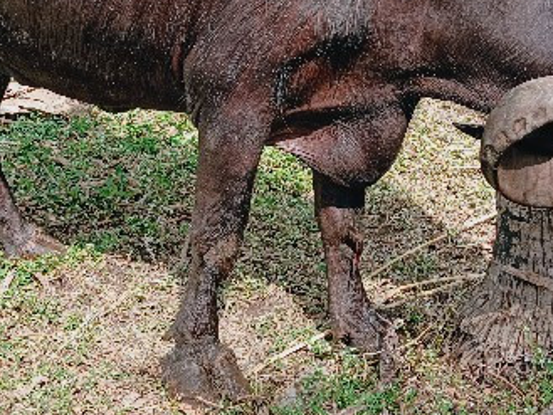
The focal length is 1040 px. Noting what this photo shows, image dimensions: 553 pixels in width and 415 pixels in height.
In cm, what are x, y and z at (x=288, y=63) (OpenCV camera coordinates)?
(4, -43, 309)

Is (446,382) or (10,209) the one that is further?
(10,209)

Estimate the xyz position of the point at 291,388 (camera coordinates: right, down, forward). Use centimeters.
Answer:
(5, 63, 367)

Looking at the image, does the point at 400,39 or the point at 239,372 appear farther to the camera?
the point at 239,372

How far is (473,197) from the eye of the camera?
4.91 m

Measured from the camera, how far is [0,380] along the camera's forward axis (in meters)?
3.81

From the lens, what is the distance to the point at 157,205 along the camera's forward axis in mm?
5020

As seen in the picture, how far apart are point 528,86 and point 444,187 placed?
2330 millimetres

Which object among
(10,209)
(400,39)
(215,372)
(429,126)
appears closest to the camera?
(400,39)

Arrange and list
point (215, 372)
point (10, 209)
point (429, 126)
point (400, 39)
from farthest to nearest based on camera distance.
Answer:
point (429, 126)
point (10, 209)
point (215, 372)
point (400, 39)

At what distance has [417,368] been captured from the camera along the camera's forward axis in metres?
3.71

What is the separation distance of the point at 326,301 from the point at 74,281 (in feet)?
3.52

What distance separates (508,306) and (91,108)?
10.5 feet

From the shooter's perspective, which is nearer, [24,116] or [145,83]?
[145,83]

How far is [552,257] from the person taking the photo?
356cm

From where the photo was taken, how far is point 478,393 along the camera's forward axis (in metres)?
3.59

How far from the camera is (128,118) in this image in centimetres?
594

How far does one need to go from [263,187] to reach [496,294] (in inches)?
68.5

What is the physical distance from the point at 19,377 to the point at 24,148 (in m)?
2.07

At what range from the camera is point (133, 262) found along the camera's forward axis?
455 cm

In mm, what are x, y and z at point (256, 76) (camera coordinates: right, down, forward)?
(-60, -395, 3114)

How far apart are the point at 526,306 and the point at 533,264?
15 centimetres

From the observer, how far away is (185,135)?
5778 millimetres
